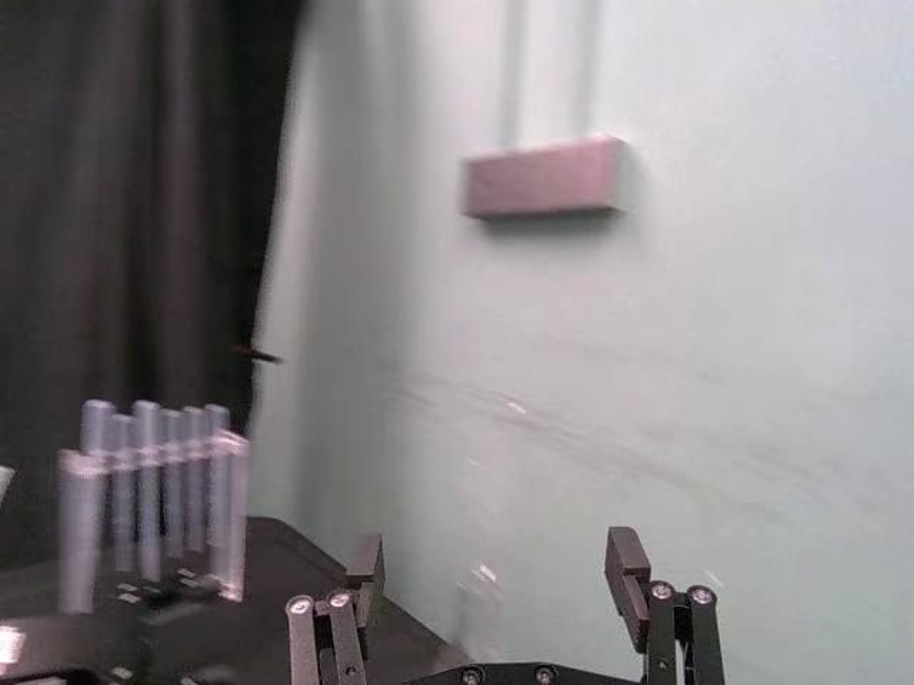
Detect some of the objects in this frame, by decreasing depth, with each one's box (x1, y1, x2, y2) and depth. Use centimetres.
- black curtain: [0, 0, 301, 569]; 103.6 cm
- pink rectangular box: [463, 137, 621, 218]; 84.7 cm

